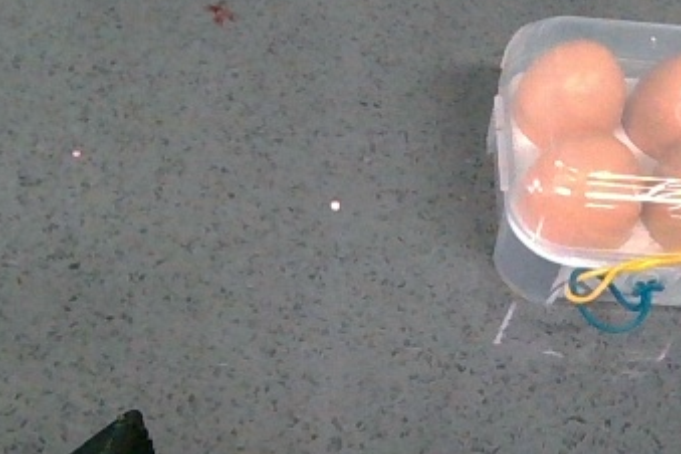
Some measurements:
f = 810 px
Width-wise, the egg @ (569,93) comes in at 4.3 cm.
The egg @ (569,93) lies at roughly 28.6 cm from the camera.
